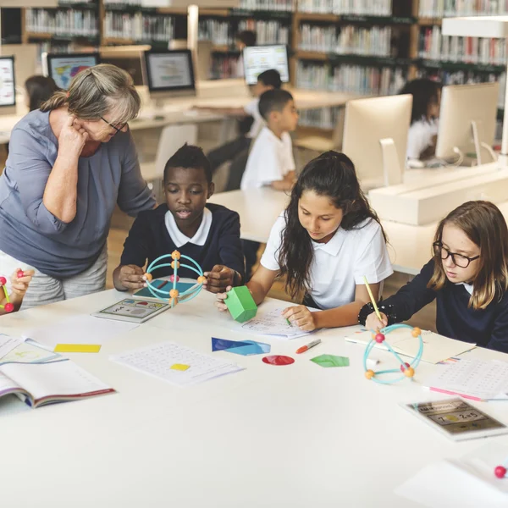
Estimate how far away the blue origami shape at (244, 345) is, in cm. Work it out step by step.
Edges: (211, 344), (270, 349)
Physical size ≈ 14.5 cm
Size in pixels = sqrt((270 - 211)^2 + (349 - 344)^2) = 59 px
Focal length ≈ 800 px
Distance = focal length * physical size / size in pixels = 800 * 14.5 / 59 = 196.6 cm
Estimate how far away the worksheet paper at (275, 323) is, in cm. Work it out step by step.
Edges: (242, 325), (309, 334)
Physical size ≈ 17.7 cm
Size in pixels = sqrt((309 - 242)^2 + (334 - 325)^2) = 68 px
Distance = focal length * physical size / size in pixels = 800 * 17.7 / 68 = 208.2 cm
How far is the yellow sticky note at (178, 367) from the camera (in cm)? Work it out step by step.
Edges: (170, 366), (189, 368)
Physical size ≈ 4.3 cm
Size in pixels = sqrt((189 - 170)^2 + (368 - 366)^2) = 19 px
Distance = focal length * physical size / size in pixels = 800 * 4.3 / 19 = 181.1 cm
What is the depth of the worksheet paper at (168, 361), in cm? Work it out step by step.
Edges: (111, 358), (243, 369)
Physical size ≈ 30.5 cm
Size in pixels = sqrt((243 - 111)^2 + (369 - 358)^2) = 132 px
Distance = focal length * physical size / size in pixels = 800 * 30.5 / 132 = 184.8 cm
